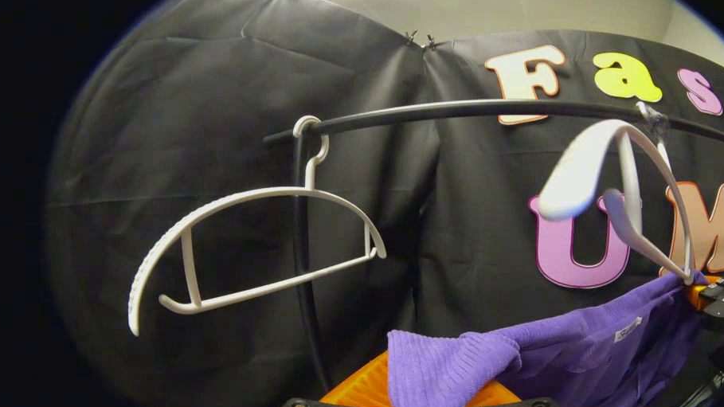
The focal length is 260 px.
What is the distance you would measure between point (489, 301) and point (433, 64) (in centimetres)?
100.7

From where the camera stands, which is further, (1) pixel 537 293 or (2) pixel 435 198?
(2) pixel 435 198

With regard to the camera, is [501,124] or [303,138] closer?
[303,138]

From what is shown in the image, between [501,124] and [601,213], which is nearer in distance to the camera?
[601,213]

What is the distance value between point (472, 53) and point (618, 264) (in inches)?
36.88

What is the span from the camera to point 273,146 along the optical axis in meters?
0.28

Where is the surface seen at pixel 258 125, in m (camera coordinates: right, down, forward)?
(-0.204, -0.168, 0.440)

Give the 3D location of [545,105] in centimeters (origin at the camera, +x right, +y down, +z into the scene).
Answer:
(14.9, -10.2, 16.1)

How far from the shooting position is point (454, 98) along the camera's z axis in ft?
2.52

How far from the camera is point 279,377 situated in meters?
0.41

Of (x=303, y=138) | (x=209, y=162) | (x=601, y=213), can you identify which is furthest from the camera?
(x=601, y=213)

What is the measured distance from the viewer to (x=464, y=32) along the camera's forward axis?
32.72 inches

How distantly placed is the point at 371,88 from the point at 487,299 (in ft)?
2.49

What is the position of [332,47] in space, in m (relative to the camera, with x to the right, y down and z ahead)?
(-0.111, -0.484, 0.578)

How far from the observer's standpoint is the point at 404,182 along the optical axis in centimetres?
68.1

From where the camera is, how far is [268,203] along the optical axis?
0.45 m

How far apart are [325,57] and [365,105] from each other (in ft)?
0.63

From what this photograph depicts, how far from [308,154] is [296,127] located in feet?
0.12

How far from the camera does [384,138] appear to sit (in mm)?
657

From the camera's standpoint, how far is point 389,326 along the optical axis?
0.62m

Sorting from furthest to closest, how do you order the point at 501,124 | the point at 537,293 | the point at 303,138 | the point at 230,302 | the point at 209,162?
the point at 501,124, the point at 537,293, the point at 209,162, the point at 303,138, the point at 230,302

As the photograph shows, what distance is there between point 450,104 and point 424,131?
627mm

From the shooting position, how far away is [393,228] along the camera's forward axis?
0.64 meters
